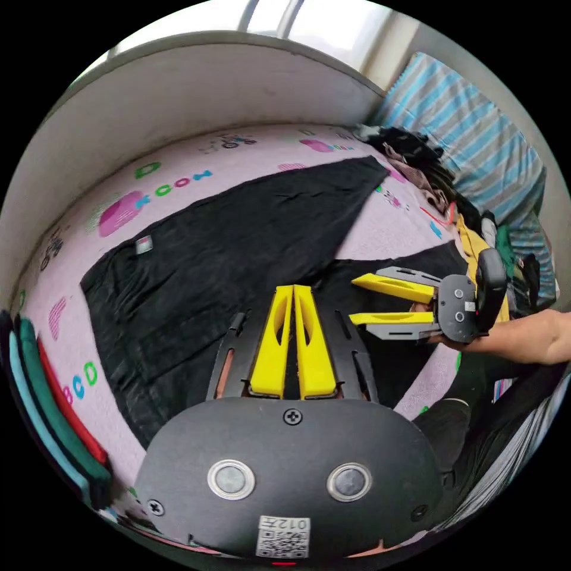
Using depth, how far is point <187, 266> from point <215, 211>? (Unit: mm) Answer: Estimated: 160 mm.
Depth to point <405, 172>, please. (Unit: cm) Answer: That's 75.1 cm.
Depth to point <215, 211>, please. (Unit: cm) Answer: About 34.9 cm.
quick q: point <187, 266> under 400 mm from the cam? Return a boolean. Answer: true
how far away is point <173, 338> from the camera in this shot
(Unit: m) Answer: Depth: 0.226 m.
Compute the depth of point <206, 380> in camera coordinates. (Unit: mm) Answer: Point <206, 380> sits about 221 mm away.
